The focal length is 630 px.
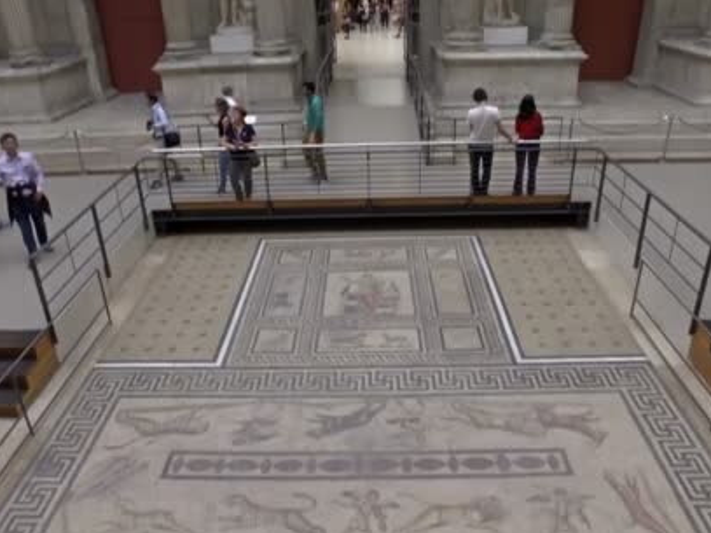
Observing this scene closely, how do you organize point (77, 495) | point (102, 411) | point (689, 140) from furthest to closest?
point (689, 140) > point (102, 411) > point (77, 495)

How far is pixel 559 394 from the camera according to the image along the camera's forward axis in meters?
4.77

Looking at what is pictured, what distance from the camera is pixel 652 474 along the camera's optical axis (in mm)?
3994

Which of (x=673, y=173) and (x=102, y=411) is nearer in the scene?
(x=102, y=411)

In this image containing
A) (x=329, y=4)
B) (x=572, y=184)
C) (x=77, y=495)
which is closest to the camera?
(x=77, y=495)

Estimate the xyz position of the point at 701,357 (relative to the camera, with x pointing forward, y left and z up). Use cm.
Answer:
(481, -264, -69)

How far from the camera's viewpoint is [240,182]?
8.25 meters

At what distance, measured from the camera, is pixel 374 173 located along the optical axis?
8798mm

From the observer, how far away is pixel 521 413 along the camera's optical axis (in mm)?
4597

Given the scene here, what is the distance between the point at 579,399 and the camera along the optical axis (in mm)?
4704

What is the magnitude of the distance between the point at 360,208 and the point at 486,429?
3968 millimetres

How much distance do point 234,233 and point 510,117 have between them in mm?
4952

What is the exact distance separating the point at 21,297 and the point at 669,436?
212 inches

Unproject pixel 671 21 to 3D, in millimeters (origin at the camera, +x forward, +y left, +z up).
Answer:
(11870, -5971, 4618)

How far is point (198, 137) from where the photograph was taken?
9.30 meters

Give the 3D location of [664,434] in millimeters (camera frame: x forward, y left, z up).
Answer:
(4332, -2125, -1152)

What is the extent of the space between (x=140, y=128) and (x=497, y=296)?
23.2 feet

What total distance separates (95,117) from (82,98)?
4.73 ft

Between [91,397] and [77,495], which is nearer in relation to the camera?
[77,495]

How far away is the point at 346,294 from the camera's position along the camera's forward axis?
638cm

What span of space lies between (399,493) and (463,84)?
8106 mm

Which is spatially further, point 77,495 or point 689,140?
point 689,140

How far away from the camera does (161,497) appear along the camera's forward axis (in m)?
3.95
